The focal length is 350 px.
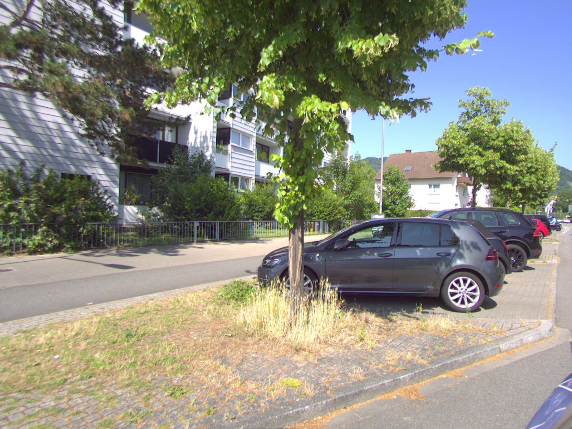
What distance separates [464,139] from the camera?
507 inches

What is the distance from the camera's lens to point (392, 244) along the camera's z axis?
228 inches

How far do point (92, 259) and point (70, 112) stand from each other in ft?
11.3

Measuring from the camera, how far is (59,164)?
48.3ft

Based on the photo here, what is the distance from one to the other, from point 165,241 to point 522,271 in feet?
36.6

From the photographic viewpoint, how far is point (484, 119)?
475 inches

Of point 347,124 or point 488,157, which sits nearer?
point 347,124

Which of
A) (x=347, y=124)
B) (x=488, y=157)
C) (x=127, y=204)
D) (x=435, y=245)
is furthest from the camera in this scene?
(x=127, y=204)

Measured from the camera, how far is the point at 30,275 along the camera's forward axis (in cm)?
691

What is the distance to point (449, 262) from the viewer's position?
5.62 metres

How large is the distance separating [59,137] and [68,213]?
6437 mm

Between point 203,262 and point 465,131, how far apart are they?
1050 centimetres

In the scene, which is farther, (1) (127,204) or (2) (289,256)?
(1) (127,204)

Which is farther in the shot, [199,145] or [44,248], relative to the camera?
[199,145]

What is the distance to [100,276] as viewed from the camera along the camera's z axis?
282 inches

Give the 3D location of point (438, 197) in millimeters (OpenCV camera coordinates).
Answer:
(23030, -2524, 53646)

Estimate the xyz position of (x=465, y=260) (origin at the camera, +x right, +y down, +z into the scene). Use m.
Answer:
(2.82, 0.69, 5.59)

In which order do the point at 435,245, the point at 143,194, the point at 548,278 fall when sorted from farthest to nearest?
the point at 143,194
the point at 548,278
the point at 435,245

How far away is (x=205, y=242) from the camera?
13653 millimetres

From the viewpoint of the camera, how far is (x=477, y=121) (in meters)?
12.0

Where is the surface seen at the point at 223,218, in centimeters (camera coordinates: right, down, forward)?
(-261, 15, 1494)

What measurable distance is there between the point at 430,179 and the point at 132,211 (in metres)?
47.7

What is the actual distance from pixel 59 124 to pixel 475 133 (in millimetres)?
16298
